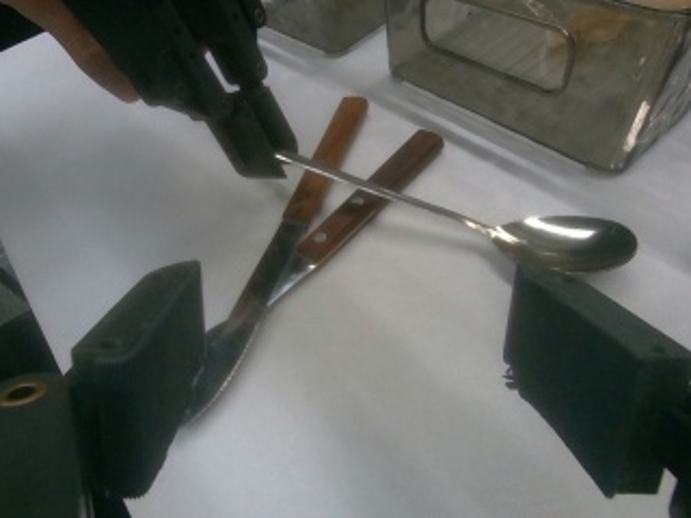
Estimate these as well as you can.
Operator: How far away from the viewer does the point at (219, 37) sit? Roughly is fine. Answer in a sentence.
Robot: The point at (219, 37) sits about 20 centimetres away.
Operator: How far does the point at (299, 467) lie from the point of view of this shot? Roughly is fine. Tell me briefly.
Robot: Close to 17 centimetres.
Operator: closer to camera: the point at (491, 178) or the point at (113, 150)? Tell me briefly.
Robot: Going with the point at (491, 178).
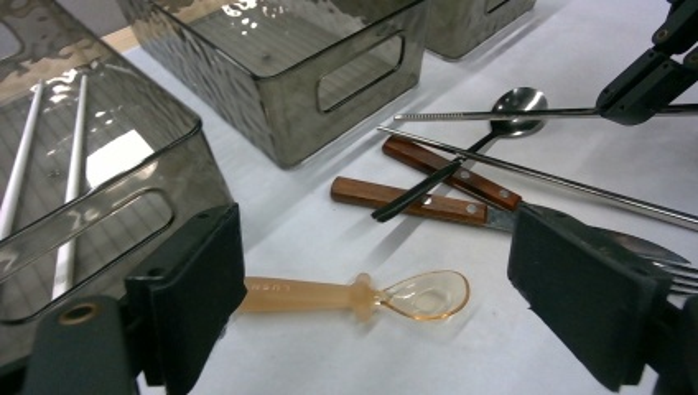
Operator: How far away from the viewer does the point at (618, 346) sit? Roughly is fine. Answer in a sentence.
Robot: The point at (618, 346) sits about 7 centimetres away.
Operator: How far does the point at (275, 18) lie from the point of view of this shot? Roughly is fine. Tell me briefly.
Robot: Close to 39 centimetres.
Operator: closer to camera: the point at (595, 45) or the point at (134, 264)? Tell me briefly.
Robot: Going with the point at (134, 264).
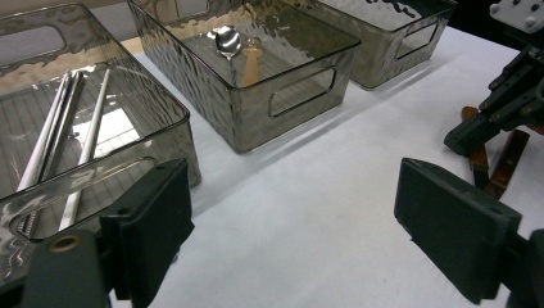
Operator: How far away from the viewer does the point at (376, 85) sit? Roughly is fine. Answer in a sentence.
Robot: The point at (376, 85) sits about 35 centimetres away.
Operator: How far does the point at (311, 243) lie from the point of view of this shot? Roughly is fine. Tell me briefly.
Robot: Close to 21 centimetres.
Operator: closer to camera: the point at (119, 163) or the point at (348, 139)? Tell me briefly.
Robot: Going with the point at (119, 163).
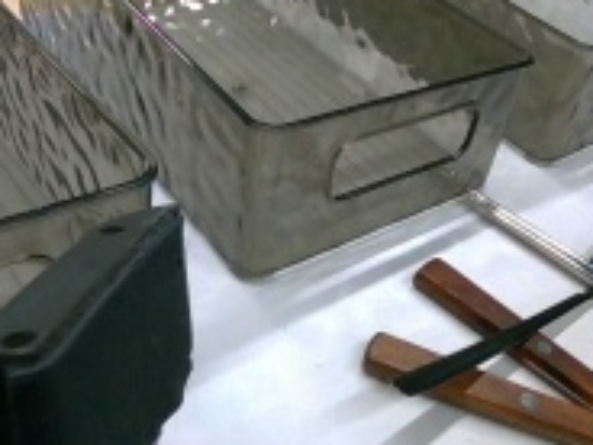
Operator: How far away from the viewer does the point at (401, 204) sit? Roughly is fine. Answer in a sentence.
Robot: The point at (401, 204) sits about 32 centimetres away.
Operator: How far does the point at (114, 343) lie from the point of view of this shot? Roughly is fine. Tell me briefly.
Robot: Close to 8 centimetres.
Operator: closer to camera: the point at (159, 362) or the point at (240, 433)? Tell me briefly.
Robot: Going with the point at (159, 362).
